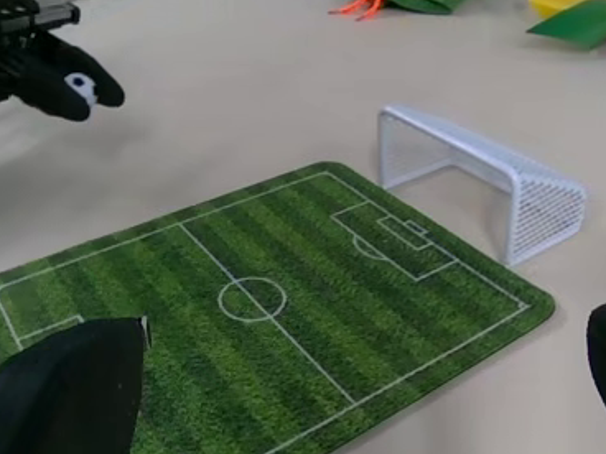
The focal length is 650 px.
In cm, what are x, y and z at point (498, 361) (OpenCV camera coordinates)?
(8.8, 6.0, 28.6)

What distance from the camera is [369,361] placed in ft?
0.955

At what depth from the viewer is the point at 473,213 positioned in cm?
39.5

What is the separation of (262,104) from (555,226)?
0.275 m

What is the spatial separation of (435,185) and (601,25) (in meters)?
0.313

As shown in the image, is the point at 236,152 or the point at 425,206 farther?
the point at 236,152

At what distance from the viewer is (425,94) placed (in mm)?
549

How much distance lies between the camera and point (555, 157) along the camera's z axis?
0.448m

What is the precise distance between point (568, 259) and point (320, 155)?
19.0 centimetres

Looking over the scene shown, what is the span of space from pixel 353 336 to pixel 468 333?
0.054m

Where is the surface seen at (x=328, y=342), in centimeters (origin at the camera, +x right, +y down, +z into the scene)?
(1.2, 5.4, 30.2)

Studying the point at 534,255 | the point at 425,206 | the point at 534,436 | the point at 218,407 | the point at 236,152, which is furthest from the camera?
the point at 236,152

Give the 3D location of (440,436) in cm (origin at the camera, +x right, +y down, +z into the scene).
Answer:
(5.5, 8.4, 25.3)

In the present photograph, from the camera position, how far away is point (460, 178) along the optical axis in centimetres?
43.1

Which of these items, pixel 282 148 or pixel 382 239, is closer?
pixel 382 239

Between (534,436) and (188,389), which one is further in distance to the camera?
(188,389)

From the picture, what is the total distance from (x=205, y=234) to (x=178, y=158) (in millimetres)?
103

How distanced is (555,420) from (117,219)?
0.276 meters

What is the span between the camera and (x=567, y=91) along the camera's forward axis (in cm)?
54.3

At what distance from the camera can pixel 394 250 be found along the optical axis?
14.29 inches

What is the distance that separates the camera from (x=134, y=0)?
82.4 centimetres

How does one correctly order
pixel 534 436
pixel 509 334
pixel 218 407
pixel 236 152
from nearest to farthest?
pixel 534 436, pixel 218 407, pixel 509 334, pixel 236 152

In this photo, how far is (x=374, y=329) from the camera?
12.14 inches
